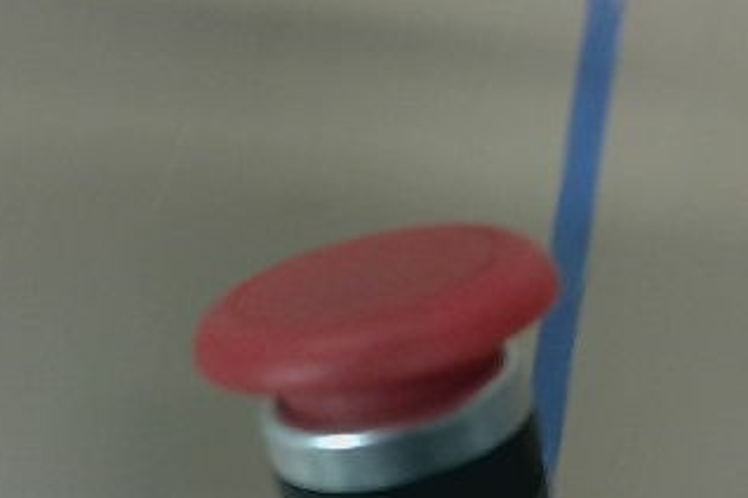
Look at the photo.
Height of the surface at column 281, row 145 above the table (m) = 0.000
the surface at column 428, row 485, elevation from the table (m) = 0.202
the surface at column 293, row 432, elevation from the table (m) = 0.206
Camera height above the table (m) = 0.320
